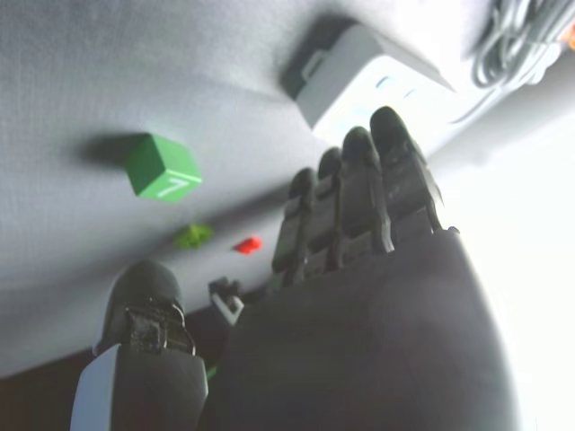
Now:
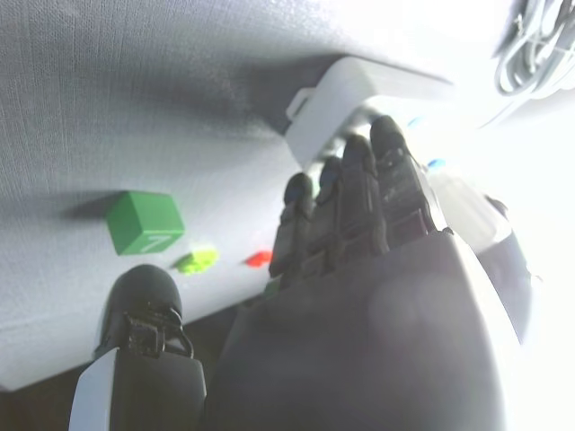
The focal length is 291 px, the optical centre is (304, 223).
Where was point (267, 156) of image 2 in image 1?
[276, 120]
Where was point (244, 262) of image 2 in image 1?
[236, 247]
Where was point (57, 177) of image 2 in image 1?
[92, 103]
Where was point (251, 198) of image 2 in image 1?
[254, 167]
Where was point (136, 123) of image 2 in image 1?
[175, 57]
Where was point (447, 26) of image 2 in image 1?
[438, 12]
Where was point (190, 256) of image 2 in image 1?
[188, 230]
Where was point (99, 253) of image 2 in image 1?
[105, 207]
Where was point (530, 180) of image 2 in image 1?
[499, 180]
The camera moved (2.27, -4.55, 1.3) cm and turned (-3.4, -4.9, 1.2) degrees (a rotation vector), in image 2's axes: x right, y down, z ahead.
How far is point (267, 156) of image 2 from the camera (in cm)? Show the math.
In image 1: (276, 120)
Lens distortion: small
Corrected for the turn = (276, 120) rotated by (3.4, 4.9, -1.2) degrees = (298, 101)
Disparity in y = 101 - 156 = -55 px
Pixels from centre = 101 - 223 = -122 px
Depth = (focal length * move down - pixels from centre * move ahead) / disparity = (291 * (-4.55) - (-122) * 1.3) / (-55) = (-1324.05 - (-158.6)) / (-55) = -1165.45 / (-55) = 21.2 cm
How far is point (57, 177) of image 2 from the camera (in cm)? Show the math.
In image 1: (92, 103)
Lens distortion: small
Corrected for the turn = (92, 103) rotated by (3.4, 4.9, -1.2) degrees = (121, 94)
Disparity in y = 94 - 177 = -83 px
Pixels from centre = 94 - 223 = -129 px
Depth = (focal length * move down - pixels from centre * move ahead) / disparity = (291 * (-4.55) - (-129) * 1.3) / (-83) = (-1324.05 - (-167.7)) / (-83) = -1156.35 / (-83) = 13.9 cm
